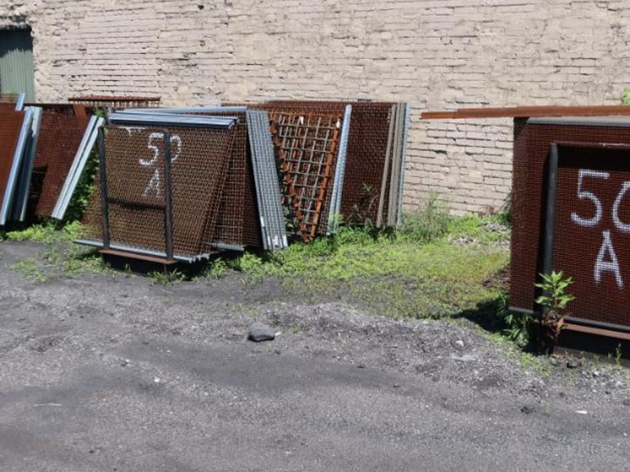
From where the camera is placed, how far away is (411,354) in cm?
586

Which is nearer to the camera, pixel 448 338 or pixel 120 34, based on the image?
pixel 448 338

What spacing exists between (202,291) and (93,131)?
305 cm

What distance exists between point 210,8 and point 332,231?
536 cm

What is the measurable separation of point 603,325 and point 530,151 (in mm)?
1344

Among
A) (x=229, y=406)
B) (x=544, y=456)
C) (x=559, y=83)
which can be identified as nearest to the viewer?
(x=544, y=456)

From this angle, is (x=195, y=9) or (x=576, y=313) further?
(x=195, y=9)

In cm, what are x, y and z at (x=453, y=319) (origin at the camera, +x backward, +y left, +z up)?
(-659, -114, -69)

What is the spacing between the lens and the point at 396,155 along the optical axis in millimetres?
10221

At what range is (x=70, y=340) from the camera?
6.34 metres

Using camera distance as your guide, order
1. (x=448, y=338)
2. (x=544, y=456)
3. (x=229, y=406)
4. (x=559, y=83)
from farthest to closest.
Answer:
1. (x=559, y=83)
2. (x=448, y=338)
3. (x=229, y=406)
4. (x=544, y=456)

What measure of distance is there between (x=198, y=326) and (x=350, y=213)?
383 cm

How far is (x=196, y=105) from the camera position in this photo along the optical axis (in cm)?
1324

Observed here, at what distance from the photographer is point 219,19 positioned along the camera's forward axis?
42.1ft

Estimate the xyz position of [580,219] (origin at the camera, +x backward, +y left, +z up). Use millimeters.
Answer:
(-5566, -1864, 114)

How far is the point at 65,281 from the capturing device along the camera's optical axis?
26.7 ft

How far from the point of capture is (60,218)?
978cm

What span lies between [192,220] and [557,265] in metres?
3.83

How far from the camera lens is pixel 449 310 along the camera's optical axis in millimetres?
6840

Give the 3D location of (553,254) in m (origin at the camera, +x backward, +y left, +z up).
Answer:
(-5.71, -1.72, -0.14)

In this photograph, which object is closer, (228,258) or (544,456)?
(544,456)

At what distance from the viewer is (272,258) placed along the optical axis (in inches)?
338

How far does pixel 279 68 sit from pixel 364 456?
347 inches
